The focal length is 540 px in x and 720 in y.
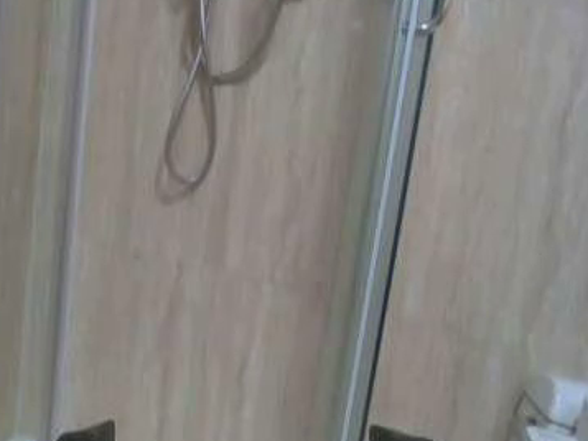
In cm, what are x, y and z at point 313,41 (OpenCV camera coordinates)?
(4.2, -31.8, 132.5)

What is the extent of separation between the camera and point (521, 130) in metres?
1.34

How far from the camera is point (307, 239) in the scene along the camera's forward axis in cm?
133.7

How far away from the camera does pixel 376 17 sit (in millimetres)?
1271

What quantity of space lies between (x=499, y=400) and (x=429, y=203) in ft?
1.29

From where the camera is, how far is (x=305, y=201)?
1.33 metres

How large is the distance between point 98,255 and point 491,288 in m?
0.96

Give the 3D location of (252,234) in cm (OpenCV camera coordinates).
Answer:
(-10.4, 2.6, 133.5)

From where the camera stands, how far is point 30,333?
133.0cm

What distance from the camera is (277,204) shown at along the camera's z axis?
133.4 centimetres

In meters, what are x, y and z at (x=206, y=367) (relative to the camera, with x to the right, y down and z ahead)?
(-0.222, 0.280, 1.341)

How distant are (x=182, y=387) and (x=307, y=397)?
1.040 feet

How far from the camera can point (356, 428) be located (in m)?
0.94

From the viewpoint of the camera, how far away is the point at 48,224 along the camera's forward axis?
4.349 feet

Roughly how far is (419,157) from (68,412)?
1.01 metres

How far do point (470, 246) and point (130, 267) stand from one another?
0.83 meters

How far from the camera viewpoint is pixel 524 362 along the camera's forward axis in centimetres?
135.2

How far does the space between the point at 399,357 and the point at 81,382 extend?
810 mm
